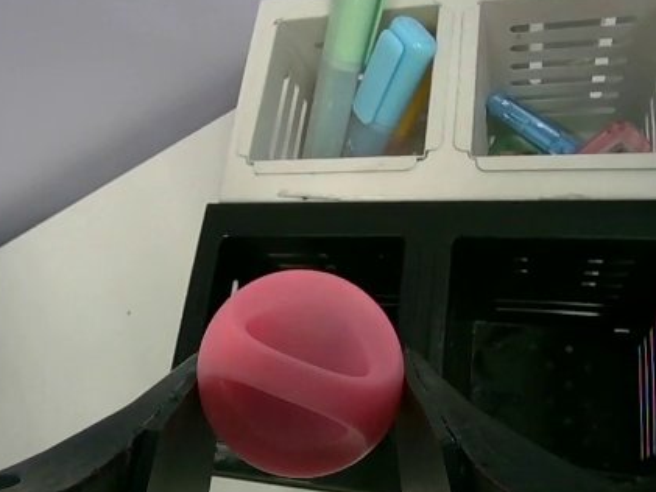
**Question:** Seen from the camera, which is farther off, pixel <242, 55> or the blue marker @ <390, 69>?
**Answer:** pixel <242, 55>

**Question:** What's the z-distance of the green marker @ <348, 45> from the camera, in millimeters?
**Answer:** Somewhere near 262 millimeters.

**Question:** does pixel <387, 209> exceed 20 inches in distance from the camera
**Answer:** No.

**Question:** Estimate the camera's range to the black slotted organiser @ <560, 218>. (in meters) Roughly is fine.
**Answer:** I'd say 0.21 meters.

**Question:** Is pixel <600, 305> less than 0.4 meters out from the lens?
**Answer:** Yes.

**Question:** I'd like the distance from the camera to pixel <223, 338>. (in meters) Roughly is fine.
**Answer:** I'd say 0.12 meters.

